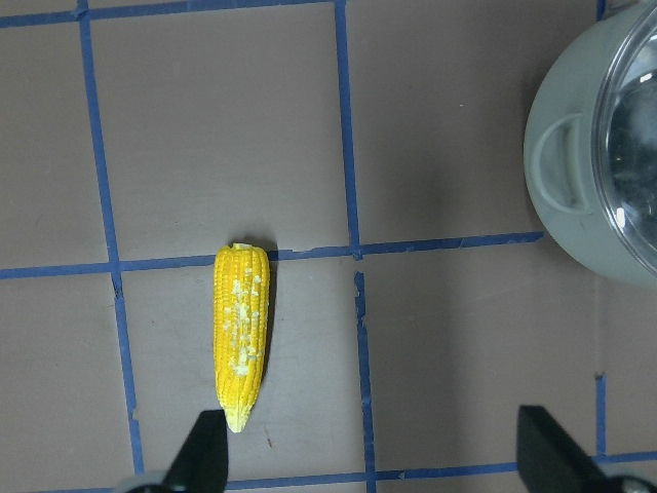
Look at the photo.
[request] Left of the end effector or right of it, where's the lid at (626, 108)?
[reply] Right.
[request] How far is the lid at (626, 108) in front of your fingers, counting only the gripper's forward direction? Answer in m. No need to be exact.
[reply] Roughly 0.27 m ahead of the tips.
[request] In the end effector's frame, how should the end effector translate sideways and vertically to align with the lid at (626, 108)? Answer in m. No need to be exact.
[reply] It's 0.24 m to the right and 0.15 m up.
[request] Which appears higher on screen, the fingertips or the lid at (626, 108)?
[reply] In the shot, the lid at (626, 108) appears higher than the fingertips.
